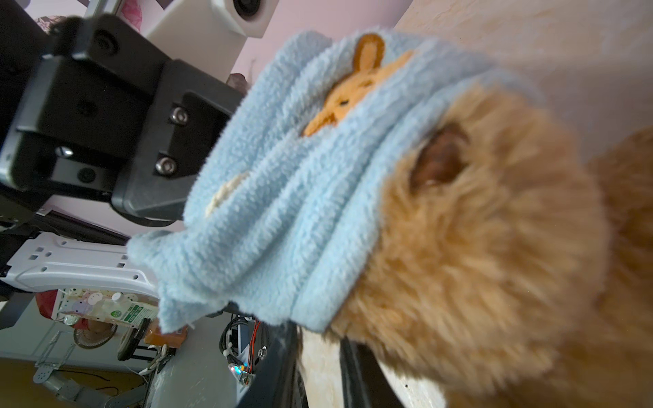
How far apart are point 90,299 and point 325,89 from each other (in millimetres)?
844

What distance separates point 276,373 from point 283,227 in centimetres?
3.7

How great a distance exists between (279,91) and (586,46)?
0.995 feet

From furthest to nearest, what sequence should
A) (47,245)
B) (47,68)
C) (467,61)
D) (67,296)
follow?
1. (67,296)
2. (47,245)
3. (47,68)
4. (467,61)

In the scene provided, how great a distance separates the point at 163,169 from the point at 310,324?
0.080 metres

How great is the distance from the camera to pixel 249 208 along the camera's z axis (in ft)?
0.202

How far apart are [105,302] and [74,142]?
29.64 inches

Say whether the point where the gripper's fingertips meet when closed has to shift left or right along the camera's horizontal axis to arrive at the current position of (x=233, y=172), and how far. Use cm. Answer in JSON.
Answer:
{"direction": "left", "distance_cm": 2.3}

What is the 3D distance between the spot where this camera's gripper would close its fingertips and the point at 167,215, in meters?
0.074

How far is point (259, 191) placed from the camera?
6.0cm

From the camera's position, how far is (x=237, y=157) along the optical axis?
0.220ft

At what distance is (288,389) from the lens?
2.76 inches

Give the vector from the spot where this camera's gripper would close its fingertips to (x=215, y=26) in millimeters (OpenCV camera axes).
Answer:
(-56, -138, 34)

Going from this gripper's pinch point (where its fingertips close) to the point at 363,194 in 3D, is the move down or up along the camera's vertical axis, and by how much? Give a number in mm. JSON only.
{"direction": "up", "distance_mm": 50}

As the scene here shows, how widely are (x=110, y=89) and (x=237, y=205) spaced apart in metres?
0.078

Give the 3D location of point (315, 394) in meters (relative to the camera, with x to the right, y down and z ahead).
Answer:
(-0.002, 0.205, 0.250)

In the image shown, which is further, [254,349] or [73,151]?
[254,349]

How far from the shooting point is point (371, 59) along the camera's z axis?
6.9cm

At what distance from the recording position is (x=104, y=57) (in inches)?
3.31

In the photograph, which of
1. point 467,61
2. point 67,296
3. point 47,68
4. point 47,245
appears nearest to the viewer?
point 467,61

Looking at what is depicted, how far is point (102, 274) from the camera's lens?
29.8 cm

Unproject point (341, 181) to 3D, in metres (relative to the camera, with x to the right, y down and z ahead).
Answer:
(0.006, -0.003, 0.055)

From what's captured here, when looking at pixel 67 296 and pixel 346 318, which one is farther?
pixel 67 296

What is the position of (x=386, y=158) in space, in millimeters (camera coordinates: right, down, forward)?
(16, -7, 52)

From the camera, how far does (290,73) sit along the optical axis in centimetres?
7.0

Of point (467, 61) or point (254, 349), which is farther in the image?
point (254, 349)

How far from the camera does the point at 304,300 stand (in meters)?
0.064
